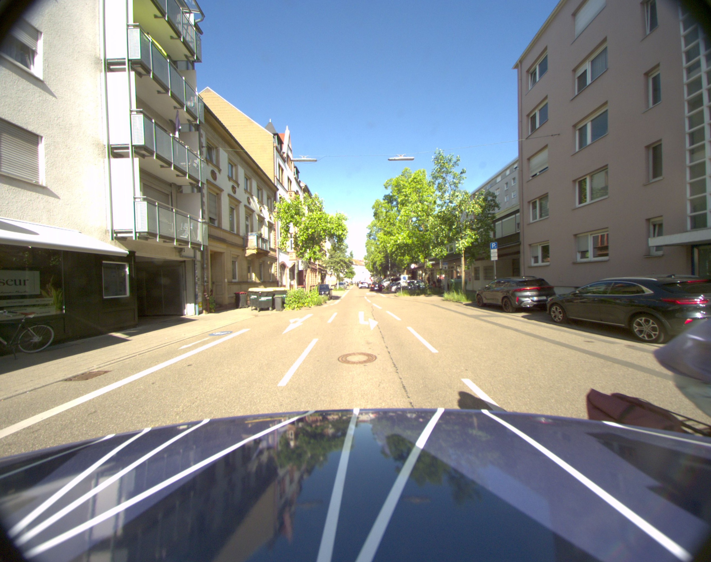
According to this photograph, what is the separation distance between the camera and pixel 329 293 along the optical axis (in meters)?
22.1

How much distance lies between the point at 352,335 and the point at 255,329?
4.35 m

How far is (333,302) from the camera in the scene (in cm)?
2138

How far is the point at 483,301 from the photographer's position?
13.5 meters

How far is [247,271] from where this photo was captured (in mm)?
18201

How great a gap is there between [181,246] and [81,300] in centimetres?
353

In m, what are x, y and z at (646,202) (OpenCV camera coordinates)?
(10.94, -3.09, 9.44)

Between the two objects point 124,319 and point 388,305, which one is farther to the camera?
point 388,305

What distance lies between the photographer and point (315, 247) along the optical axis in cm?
1698

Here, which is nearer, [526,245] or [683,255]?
[683,255]

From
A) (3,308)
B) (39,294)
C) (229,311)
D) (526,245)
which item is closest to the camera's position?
(3,308)

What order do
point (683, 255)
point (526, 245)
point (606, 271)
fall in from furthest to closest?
point (526, 245) > point (606, 271) > point (683, 255)

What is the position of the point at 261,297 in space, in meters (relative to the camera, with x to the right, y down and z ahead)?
(-5.47, 0.81, 14.26)

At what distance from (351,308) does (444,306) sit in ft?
18.9

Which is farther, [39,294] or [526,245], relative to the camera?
[526,245]

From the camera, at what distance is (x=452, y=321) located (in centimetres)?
987

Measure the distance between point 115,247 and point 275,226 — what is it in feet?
55.7

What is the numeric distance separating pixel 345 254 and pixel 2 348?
3638 centimetres

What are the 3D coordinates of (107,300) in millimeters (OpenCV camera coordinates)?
(-8234, 558, 8262)

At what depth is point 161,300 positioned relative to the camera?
40.2 ft

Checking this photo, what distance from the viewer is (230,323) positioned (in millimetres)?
11173

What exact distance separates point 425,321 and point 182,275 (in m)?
11.7

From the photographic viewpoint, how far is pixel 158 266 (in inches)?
491
